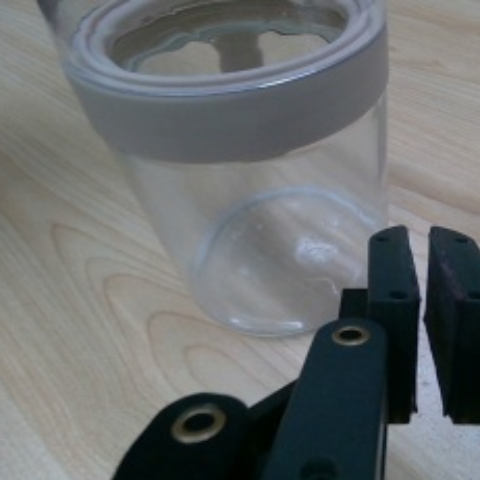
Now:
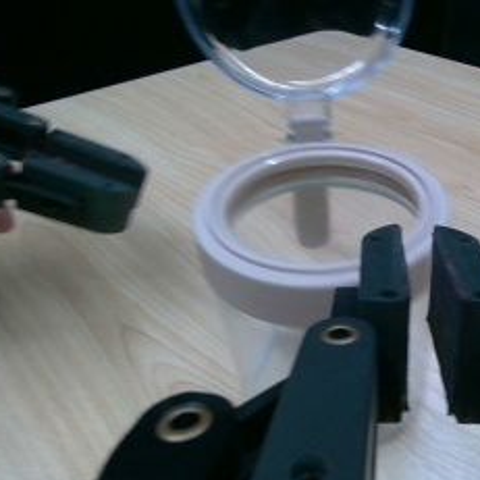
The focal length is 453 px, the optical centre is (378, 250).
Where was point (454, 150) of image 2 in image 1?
[423, 27]
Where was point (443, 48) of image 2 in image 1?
out of view
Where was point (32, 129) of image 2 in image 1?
moved
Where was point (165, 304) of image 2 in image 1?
[99, 199]
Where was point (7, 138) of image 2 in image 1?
moved
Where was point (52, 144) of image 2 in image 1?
moved
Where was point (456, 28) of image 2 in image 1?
out of view
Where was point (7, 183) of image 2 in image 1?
moved
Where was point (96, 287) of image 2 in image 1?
[22, 188]
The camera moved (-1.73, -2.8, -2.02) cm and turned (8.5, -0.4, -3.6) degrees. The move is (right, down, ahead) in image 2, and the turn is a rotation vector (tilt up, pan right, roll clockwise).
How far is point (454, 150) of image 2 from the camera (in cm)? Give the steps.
In image 1: (423, 27)
Lens distortion: small
Corrected for the turn = (423, 27) rotated by (-8.5, 0.4, 3.6) degrees = (435, 108)
Parallax in y = 108 - 150 = -42 px
Pixels from centre = 108 - 250 = -142 px
Depth = (focal length * move down - pixels from centre * move ahead) / parallax = (453 * (-2.8) - (-142) * (-2.02)) / (-42) = (-1268.4 - 286.84) / (-42) = -1555.24 / (-42) = 37.0 cm
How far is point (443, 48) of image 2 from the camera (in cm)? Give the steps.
In image 1: out of view, so can't triangulate
Estimated depth: about 141.7 cm
